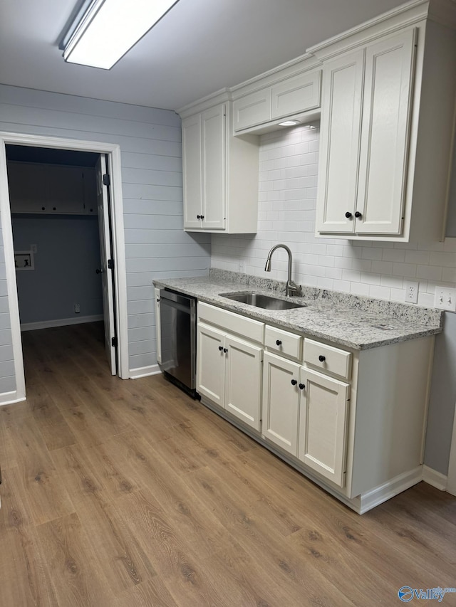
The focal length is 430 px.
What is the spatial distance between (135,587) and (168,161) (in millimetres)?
3327

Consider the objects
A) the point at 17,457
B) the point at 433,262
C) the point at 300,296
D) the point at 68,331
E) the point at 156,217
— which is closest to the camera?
the point at 433,262

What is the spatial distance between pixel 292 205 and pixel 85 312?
13.0 ft

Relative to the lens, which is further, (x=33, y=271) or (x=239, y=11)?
(x=33, y=271)

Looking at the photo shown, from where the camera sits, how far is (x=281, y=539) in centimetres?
200

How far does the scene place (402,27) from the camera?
2.01m

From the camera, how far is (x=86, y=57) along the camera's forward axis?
251 centimetres

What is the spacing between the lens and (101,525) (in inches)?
82.7

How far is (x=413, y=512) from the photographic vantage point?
2.18m

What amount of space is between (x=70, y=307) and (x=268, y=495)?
4.53 metres

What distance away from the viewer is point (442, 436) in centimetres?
234

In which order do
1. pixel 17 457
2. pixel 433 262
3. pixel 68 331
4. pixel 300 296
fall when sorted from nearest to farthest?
pixel 433 262
pixel 17 457
pixel 300 296
pixel 68 331

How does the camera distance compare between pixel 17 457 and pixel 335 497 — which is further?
pixel 17 457

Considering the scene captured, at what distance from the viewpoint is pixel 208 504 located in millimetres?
2256

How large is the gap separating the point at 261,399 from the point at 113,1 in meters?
2.25

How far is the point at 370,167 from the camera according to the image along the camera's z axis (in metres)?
2.23

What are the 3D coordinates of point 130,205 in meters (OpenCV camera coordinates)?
(-0.87, -0.88, 3.79)

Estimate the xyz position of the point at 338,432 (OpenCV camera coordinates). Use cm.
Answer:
(55, 65, 213)

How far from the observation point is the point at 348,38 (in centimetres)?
226

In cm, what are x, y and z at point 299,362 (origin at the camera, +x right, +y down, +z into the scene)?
(40, 33, 235)

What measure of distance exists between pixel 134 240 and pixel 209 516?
8.18ft

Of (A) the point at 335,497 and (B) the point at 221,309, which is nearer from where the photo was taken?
(A) the point at 335,497

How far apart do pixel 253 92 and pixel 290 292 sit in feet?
4.86
